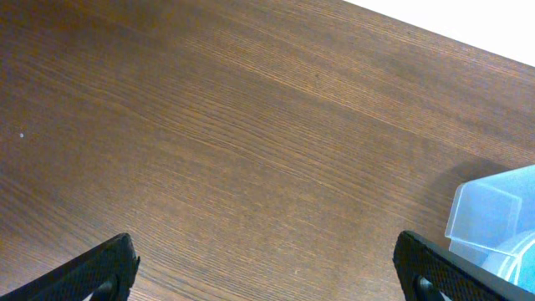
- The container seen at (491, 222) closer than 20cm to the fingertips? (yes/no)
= No
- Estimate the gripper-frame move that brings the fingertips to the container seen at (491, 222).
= Right 25.3cm, down 13.6cm, forward 16.9cm
